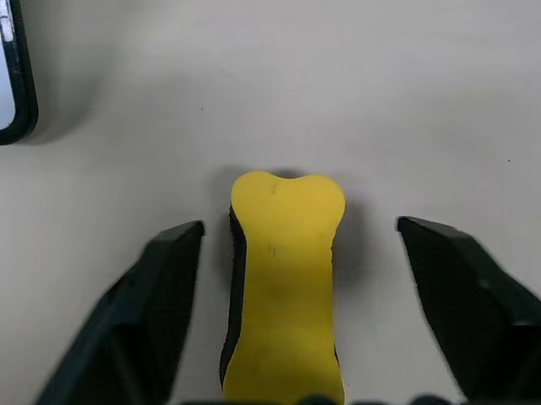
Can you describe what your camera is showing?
A bone-shaped object with a yellow top and dark sides lies on a pale surface between two dark gripper fingers, with part of a dark-edged object in the top left corner.
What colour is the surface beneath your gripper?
Light grey
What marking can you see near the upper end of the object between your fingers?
A small, faint dark smudge
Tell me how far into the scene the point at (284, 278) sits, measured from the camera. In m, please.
Around 0.093 m
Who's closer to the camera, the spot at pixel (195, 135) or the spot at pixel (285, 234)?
The spot at pixel (285, 234)
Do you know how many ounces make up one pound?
There are 16 ounces in one pound.
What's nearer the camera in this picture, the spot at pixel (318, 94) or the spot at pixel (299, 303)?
The spot at pixel (299, 303)
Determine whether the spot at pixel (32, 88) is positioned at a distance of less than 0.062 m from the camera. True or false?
False
